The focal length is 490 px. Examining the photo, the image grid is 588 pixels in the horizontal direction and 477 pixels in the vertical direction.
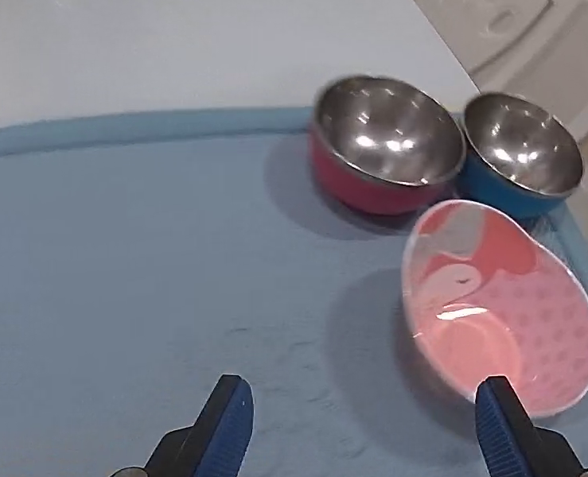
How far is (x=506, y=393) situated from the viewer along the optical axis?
99mm

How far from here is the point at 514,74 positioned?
1.924ft

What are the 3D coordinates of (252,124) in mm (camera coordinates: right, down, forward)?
(-36, -96, 405)

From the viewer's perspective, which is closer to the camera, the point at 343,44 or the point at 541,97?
the point at 343,44

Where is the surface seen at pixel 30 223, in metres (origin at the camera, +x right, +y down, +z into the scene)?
(-0.191, -0.012, 0.316)

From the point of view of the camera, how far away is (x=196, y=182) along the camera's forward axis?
1.187ft

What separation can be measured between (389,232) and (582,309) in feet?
0.501

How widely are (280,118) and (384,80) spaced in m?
0.096

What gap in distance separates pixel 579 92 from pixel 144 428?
1515 millimetres

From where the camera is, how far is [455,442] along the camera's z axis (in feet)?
0.891

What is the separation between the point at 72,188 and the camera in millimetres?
340

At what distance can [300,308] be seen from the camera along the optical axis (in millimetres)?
314

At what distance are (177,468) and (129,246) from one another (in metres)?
0.259

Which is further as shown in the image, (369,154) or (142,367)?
(369,154)

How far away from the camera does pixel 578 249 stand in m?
0.379

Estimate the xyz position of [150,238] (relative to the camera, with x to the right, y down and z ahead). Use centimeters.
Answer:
(-9.9, 0.0, 32.6)

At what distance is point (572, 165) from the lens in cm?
36.6

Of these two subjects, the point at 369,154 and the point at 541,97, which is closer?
the point at 369,154

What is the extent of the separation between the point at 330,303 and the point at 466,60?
1.727 feet

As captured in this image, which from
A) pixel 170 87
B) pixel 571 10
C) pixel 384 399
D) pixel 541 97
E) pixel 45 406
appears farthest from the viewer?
pixel 541 97

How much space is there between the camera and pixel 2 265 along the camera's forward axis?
294mm

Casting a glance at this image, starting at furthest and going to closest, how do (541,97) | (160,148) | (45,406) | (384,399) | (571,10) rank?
1. (541,97)
2. (571,10)
3. (160,148)
4. (384,399)
5. (45,406)

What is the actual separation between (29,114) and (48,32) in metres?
0.158
